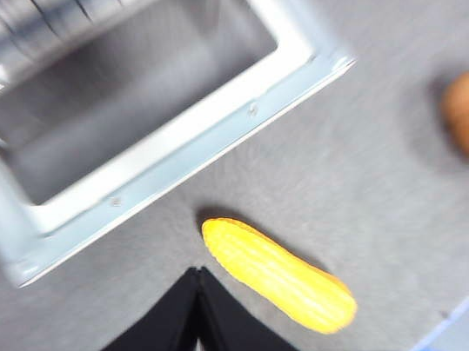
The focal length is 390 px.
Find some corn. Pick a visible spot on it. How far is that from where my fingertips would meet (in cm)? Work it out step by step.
Where the fingertips would meet: at (200, 295), depth: about 12.3 cm
Corn: at (309, 294), depth: about 30.0 cm
Forward = object depth - fingertip depth = 30.0 - 12.3 = 17.7 cm
Right of the fingertips: about 8.4 cm
Down from the fingertips: about 4.2 cm
Straight-line distance = sqrt(forward^2 + right^2 + down^2) = sqrt(17.7^2 + 8.4^2 + 4.2^2) = 20.0 cm
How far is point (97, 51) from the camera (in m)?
0.338
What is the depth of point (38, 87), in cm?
33.4
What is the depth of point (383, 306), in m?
0.348
